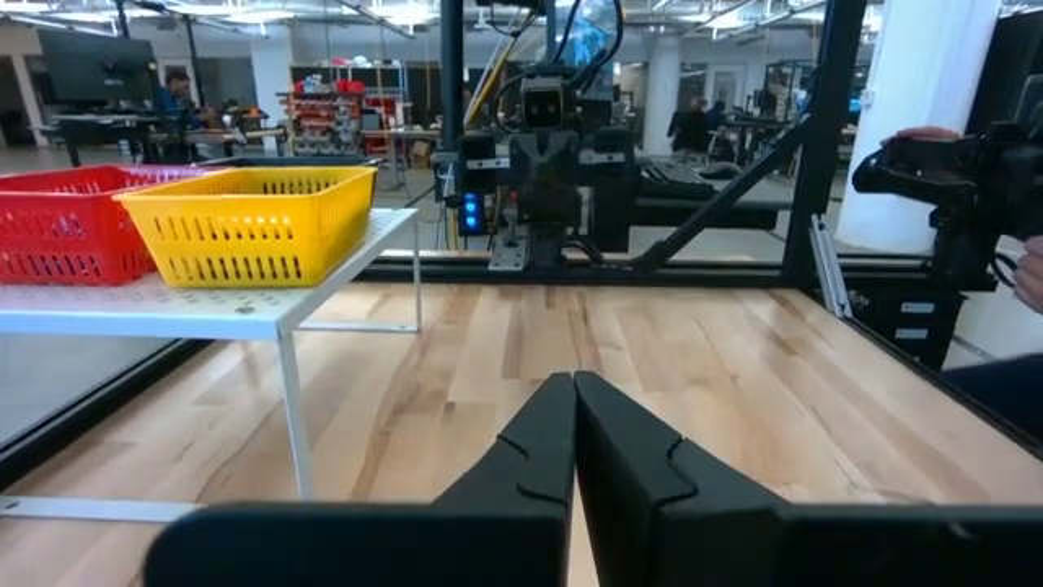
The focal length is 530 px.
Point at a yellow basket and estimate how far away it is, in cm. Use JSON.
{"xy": [258, 227], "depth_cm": 29.8}
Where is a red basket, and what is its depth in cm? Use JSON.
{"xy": [70, 242], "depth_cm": 29.9}
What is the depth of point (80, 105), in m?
3.721
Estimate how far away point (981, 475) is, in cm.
36.8
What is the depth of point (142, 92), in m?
3.825
